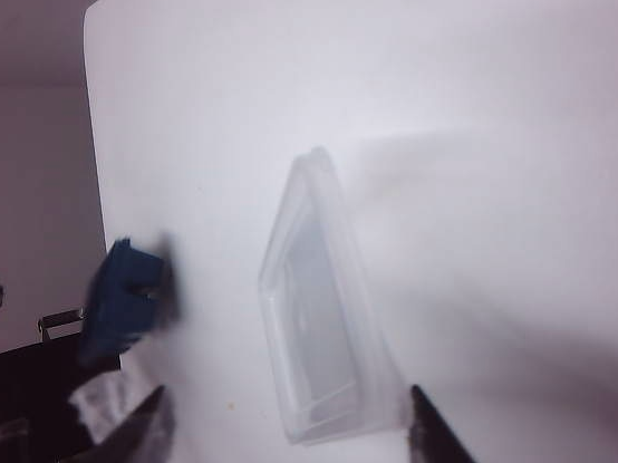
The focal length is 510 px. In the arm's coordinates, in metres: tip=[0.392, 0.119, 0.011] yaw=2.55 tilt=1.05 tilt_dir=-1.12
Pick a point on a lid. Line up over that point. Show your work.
Lid: pixel (322, 308)
Where the gripper would land: (494, 335)
Offset right in the image ≈ -0.078 m
Offset up in the image ≈ -0.015 m (measured in the arm's xy plane; from this camera angle, the point appears above the landing spot)
Image right, in the arm's axes = (cos(yaw), sin(yaw)) = (cos(2.55), sin(2.55)) = (-0.830, 0.558)
Image up, in the arm's axes = (-sin(yaw), cos(yaw)) = (-0.558, -0.830)
Move = offset right × image right + offset up × image up = -0.078 × (-0.830, 0.558) + (-0.015) × (-0.558, -0.830) = (0.073, -0.031) m
Goal = tip + move = (0.392, 0.119) + (0.073, -0.031) = (0.465, 0.088) m
Length of the move = √(0.073² + (-0.031)²) = 0.079 m
Lined up to begin with (within 0.02 m)? 0.079 ≥ 0.02, so no
